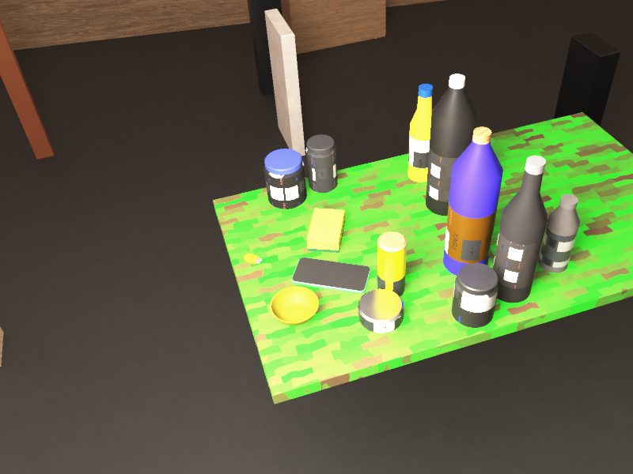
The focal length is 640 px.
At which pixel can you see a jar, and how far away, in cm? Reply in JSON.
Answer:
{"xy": [475, 295], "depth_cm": 111.2}

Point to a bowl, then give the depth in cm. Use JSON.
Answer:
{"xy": [294, 305], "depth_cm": 123.5}

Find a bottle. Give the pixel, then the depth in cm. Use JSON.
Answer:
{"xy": [521, 235], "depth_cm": 109.7}

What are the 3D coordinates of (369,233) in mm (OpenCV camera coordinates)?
(114, -8, 1378)

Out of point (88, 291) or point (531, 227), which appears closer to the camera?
point (531, 227)

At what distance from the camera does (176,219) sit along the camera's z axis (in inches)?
109.58

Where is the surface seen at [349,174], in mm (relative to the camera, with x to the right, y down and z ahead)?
(78, -150, 1537)

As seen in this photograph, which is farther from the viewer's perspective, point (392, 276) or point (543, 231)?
point (392, 276)

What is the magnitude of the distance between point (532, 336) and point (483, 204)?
1.219 meters

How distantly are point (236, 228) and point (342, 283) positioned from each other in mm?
293

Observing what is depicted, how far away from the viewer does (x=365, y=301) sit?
3.903 ft

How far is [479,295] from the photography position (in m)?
1.110

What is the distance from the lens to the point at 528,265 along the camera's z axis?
1.144 m

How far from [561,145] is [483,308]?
2.089 ft

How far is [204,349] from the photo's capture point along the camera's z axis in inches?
88.53

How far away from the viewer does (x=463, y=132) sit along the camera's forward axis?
1260 mm

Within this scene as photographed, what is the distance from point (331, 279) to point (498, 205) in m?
0.428

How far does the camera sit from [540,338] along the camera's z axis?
7.197 ft

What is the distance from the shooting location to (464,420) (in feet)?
6.502

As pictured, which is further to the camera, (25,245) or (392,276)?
(25,245)
